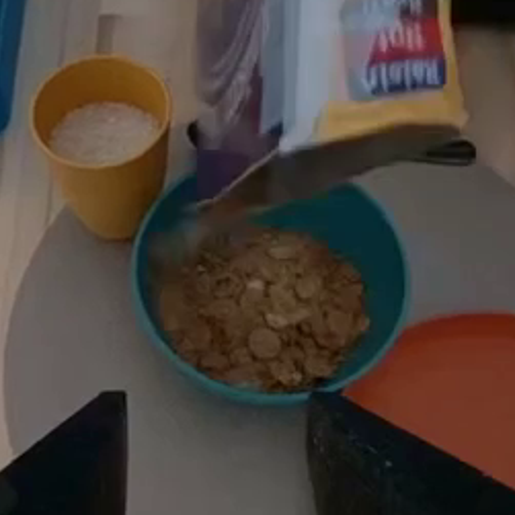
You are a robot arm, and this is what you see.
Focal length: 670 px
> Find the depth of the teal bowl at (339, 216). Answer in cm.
About 39.4cm.
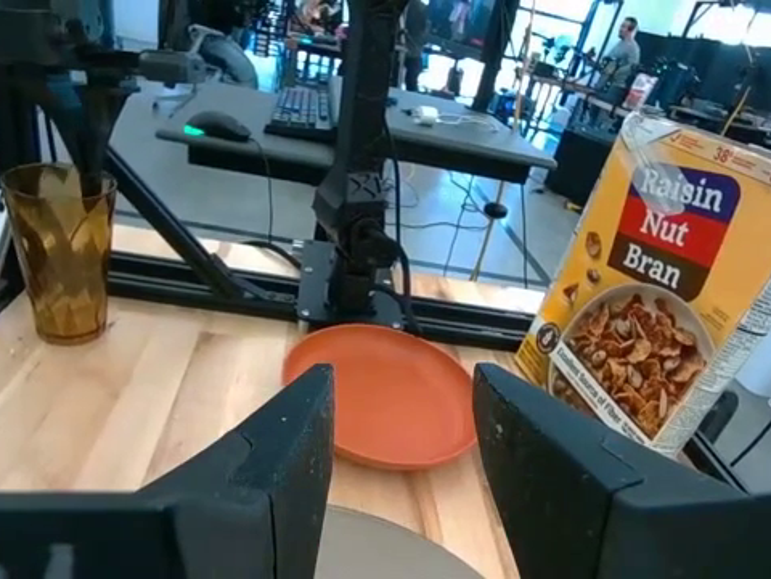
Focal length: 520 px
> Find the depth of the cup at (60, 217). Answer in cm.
About 44.6cm.
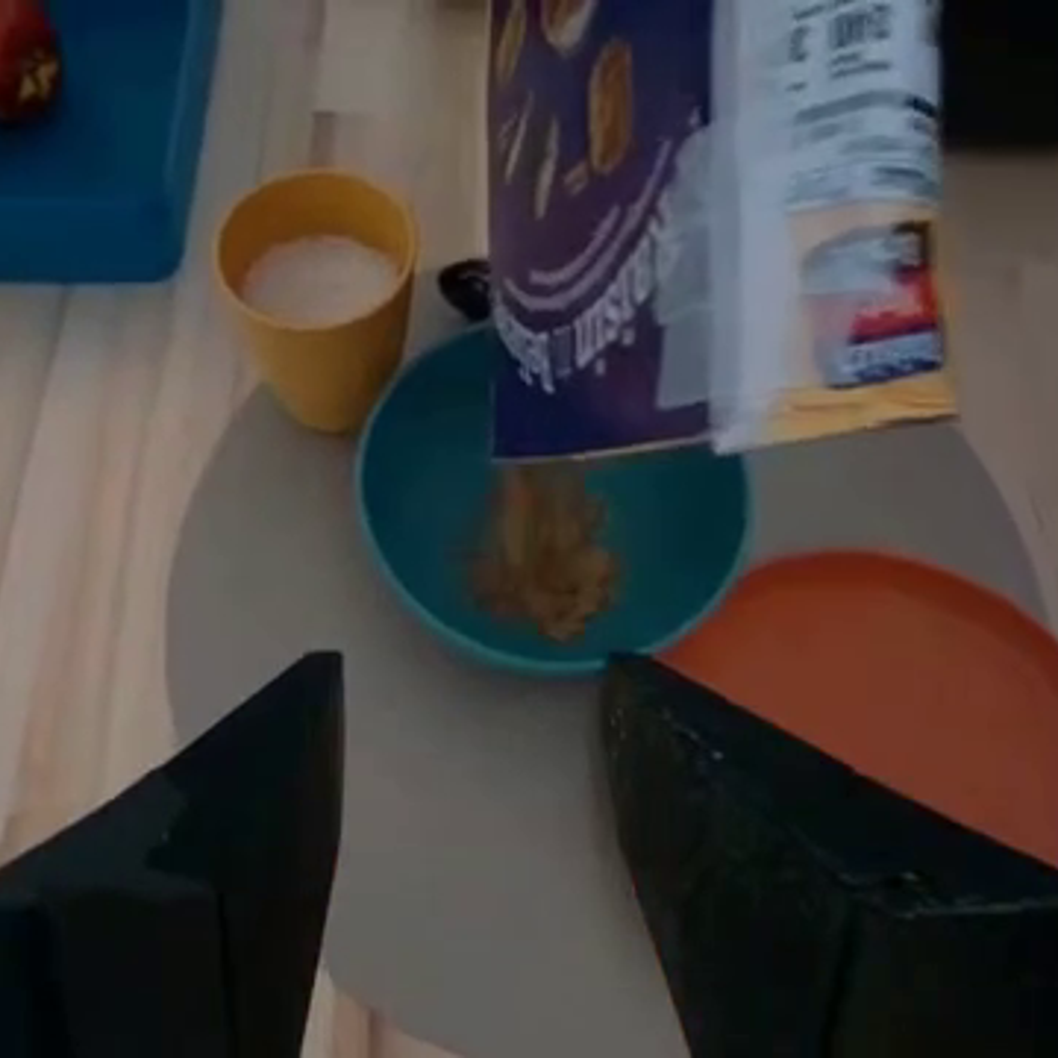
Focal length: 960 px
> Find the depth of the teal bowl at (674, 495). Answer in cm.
About 39.1cm.
